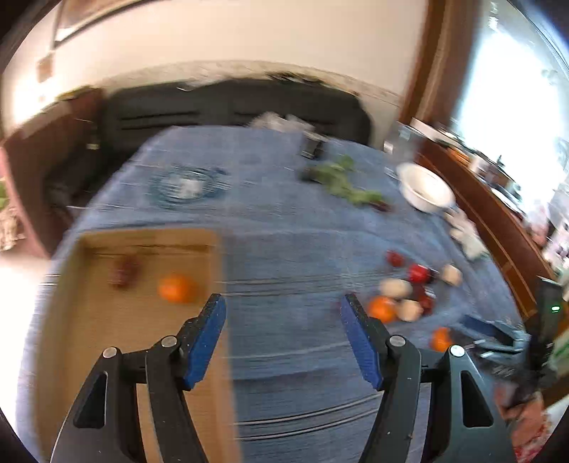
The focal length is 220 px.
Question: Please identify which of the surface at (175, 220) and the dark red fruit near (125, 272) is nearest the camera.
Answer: the dark red fruit near (125, 272)

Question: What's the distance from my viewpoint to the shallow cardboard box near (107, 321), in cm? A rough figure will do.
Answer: 16 cm

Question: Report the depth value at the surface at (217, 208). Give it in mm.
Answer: 326 mm

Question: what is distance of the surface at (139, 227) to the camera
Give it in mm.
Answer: 266 mm

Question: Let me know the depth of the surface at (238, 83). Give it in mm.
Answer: 1037 mm

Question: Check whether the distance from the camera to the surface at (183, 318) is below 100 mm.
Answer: no

